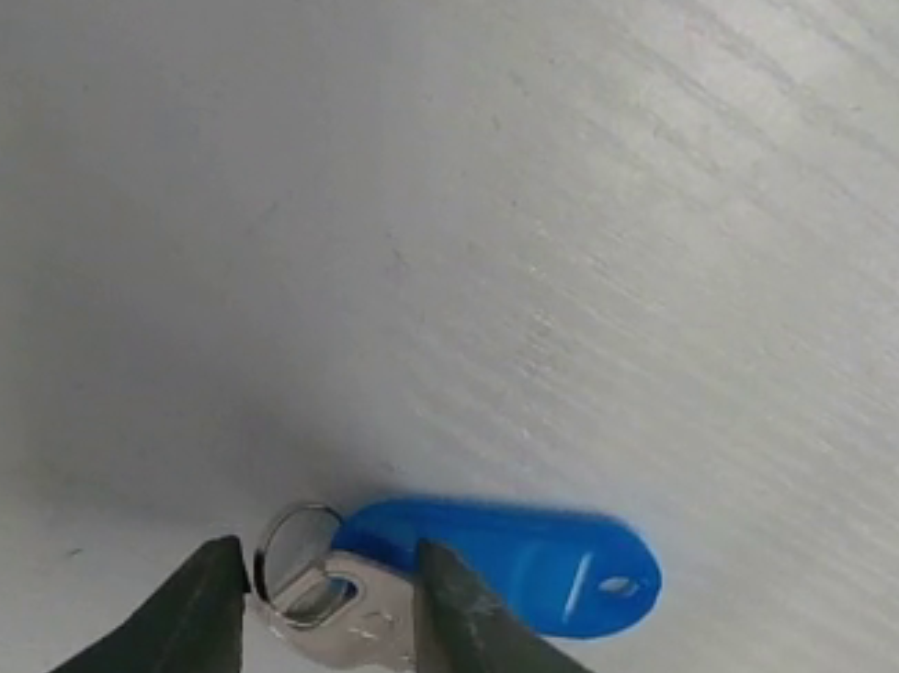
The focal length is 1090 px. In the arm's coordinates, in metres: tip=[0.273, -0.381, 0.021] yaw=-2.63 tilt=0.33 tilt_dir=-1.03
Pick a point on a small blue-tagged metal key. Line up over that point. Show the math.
Small blue-tagged metal key: pixel (580, 575)
Where the gripper would land: (327, 518)
Gap right in the picture: about 0.036 m
Gap up in the picture: about -0.007 m
Picture right, in the arm's axes = (cos(yaw), sin(yaw)) = (cos(-2.63), sin(-2.63)) = (-0.872, -0.490)
Picture up, in the arm's axes = (-sin(yaw), cos(yaw)) = (0.490, -0.872)
Move = gap right * picture right + gap up * picture up = 0.036 * (-0.872, -0.490) + (-0.007) * (0.490, -0.872) = (-0.035, -0.012) m
Goal = tip + move = (0.273, -0.381) + (-0.035, -0.012) = (0.238, -0.393) m
Distance to move = sqrt((-0.035)^2 + (-0.012)^2) = 0.037 m
Lined up before moving (within 0.02 m)? 0.037 >= 0.02, so no
